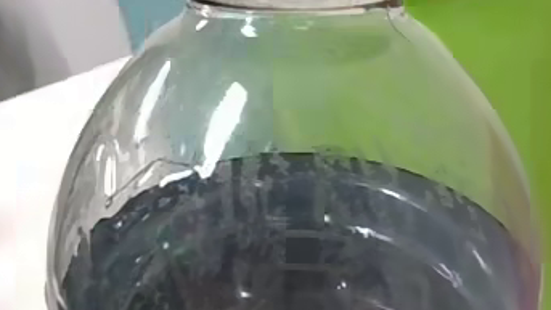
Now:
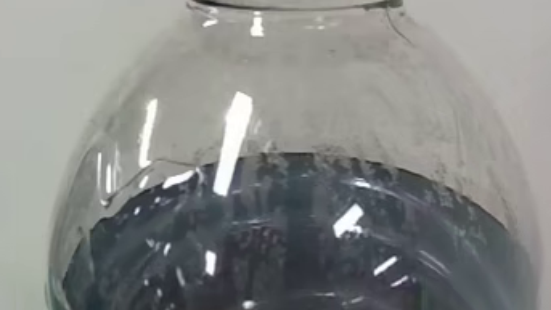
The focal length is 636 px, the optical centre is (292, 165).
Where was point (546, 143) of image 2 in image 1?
out of view
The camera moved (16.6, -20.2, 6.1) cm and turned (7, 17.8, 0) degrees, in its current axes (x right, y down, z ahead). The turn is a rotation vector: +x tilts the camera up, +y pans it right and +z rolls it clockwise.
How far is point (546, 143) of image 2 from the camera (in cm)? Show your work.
In image 1: out of view, so can't triangulate
Estimated depth ≈ 21.6 cm
